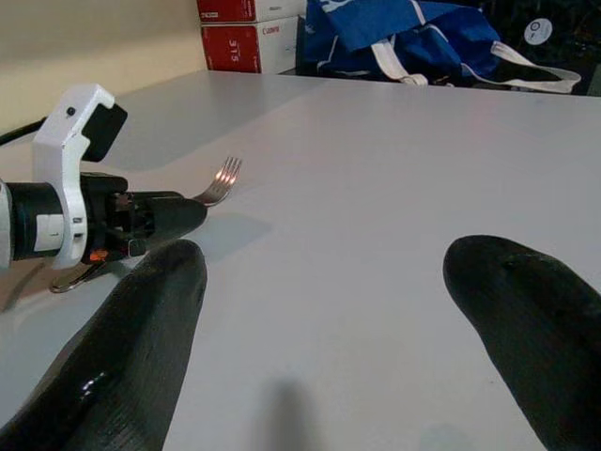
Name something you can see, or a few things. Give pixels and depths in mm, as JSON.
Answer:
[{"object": "fork", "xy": [223, 178], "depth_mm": 349}]

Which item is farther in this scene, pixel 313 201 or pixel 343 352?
pixel 313 201

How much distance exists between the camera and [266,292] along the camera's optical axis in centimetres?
23.2

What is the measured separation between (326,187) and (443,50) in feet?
1.654

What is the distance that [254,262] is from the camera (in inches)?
10.13

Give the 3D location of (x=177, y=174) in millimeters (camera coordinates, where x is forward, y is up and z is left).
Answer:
(383, 47, 126)

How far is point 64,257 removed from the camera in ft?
0.708

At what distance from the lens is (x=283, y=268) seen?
0.821ft

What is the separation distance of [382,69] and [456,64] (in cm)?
13.3

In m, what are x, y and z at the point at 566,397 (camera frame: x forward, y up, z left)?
(0.064, -0.030, -0.045)

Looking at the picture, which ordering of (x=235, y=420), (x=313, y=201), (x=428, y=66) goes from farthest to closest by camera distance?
(x=428, y=66) > (x=313, y=201) > (x=235, y=420)

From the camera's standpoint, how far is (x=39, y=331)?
21.7cm

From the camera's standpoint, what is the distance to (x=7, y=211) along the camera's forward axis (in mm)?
191

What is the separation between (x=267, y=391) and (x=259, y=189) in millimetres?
203

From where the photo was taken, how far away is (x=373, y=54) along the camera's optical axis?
27.72 inches

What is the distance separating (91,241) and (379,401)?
0.602 ft

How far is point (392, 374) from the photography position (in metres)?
0.178

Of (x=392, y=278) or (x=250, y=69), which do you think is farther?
(x=250, y=69)
